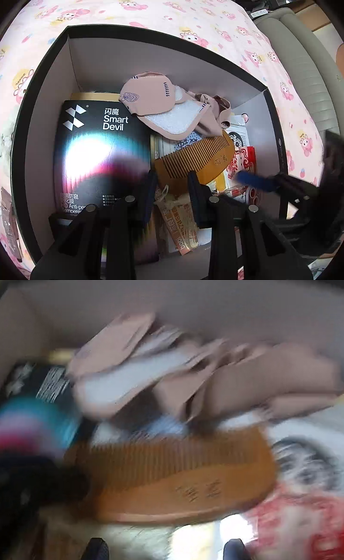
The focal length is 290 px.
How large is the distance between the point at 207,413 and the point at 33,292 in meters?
0.179

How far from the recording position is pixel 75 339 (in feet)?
0.846

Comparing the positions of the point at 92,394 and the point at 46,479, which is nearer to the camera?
the point at 46,479

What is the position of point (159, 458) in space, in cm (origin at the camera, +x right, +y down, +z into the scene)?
(-0.7, 2.0, 14.9)

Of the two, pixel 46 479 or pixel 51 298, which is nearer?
pixel 46 479

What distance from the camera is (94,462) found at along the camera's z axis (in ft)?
0.516

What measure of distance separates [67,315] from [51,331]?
39mm

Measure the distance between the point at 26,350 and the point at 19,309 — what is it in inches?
1.61

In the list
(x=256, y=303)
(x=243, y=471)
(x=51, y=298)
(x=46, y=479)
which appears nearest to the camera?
(x=46, y=479)

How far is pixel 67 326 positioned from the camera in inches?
9.53

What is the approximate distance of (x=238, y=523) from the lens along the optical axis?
133mm

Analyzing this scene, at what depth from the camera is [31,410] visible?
0.198 metres

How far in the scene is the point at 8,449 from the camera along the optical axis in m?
0.189

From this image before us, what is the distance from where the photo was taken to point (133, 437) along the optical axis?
17.3 centimetres

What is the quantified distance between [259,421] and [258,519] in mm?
53

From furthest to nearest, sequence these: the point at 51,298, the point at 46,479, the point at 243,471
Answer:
the point at 51,298, the point at 243,471, the point at 46,479

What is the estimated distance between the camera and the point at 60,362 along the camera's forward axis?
21.2 centimetres

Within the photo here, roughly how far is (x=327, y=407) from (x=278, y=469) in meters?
0.057

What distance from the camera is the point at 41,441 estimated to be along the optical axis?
18.4cm

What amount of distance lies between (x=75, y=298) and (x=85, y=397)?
92 mm

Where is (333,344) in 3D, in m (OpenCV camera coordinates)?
(0.099, -0.051, 0.157)

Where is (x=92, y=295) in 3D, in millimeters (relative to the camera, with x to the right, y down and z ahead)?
(-58, -95, 200)

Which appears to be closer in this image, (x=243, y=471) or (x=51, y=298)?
(x=243, y=471)
